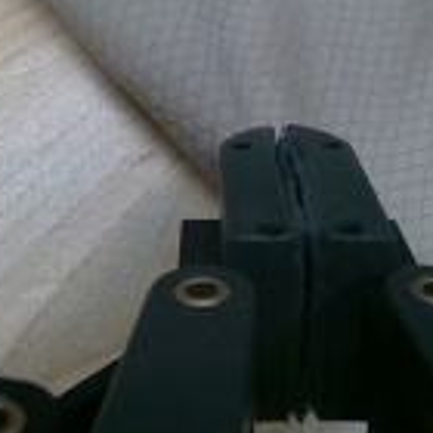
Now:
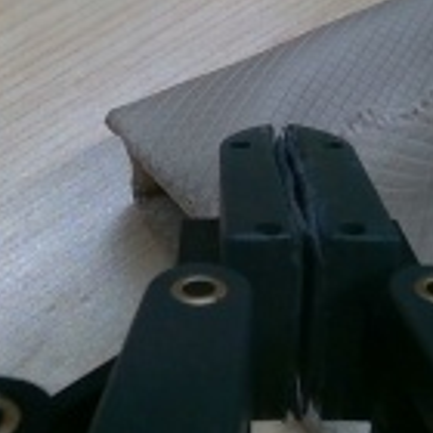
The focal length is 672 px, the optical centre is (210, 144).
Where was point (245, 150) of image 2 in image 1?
on the gripper
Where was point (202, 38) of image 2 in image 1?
out of view
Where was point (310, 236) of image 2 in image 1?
on the gripper
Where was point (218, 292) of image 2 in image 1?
on the gripper
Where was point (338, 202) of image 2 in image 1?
on the gripper
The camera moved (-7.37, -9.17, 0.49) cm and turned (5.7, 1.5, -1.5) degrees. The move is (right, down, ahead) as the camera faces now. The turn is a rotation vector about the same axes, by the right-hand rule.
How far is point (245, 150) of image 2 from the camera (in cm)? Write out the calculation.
Same point in image 1: it moves with the camera, so can't triangulate
Depth by eye ≈ 9.9 cm
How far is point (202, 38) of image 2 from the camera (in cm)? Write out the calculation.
Same point in image 1: out of view, so can't triangulate
Depth by eye ≈ 18.0 cm
